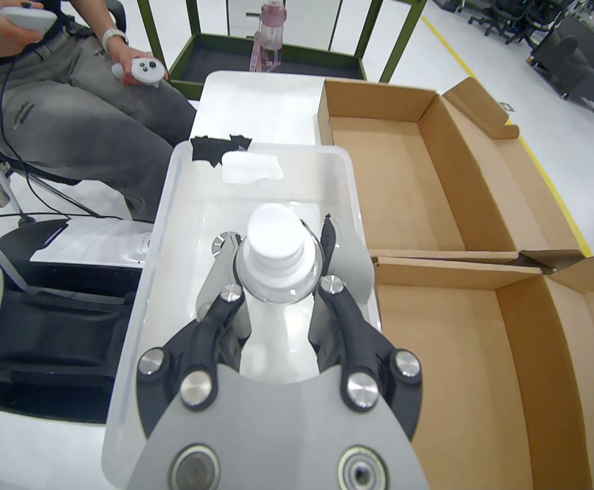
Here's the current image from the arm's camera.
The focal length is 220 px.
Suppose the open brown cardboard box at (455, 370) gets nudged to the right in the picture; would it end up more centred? No.
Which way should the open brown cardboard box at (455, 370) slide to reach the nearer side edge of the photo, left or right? Right.
